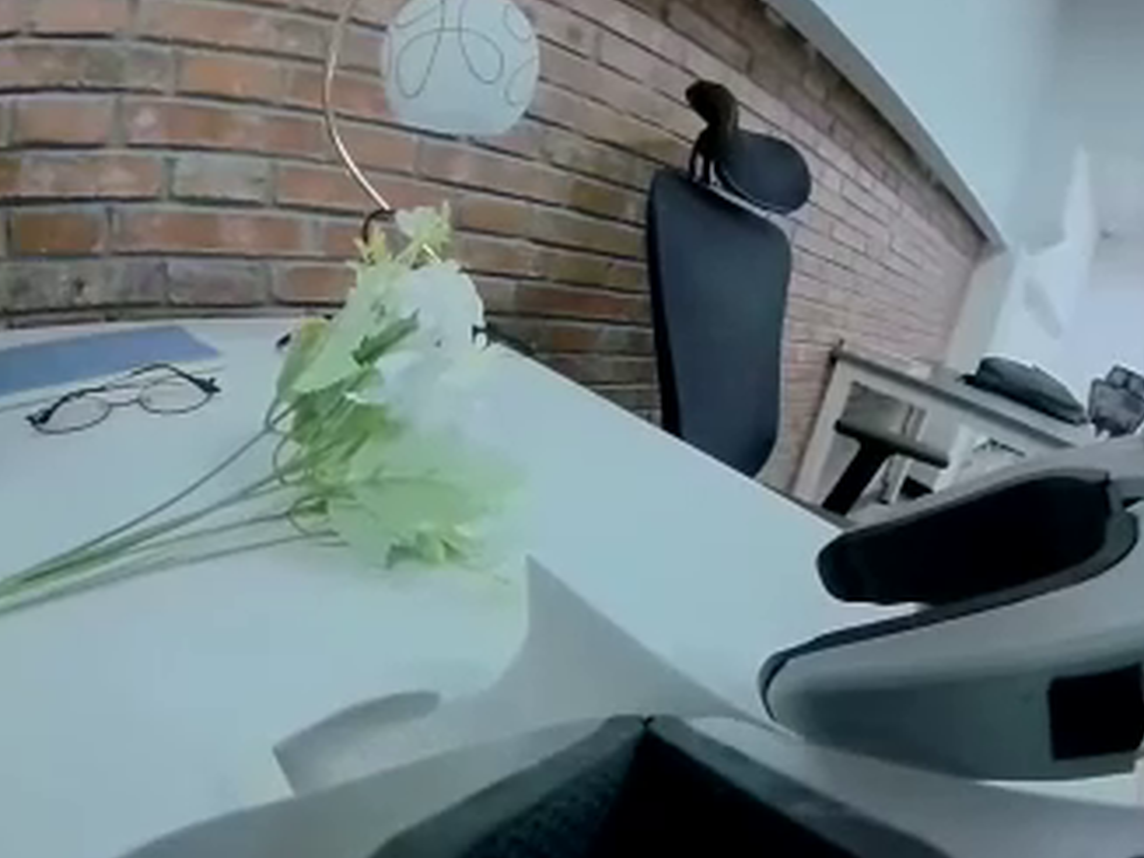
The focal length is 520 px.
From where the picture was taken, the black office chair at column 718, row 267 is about 30.5 inches away.
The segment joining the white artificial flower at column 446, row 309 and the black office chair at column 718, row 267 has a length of 24.9 inches.
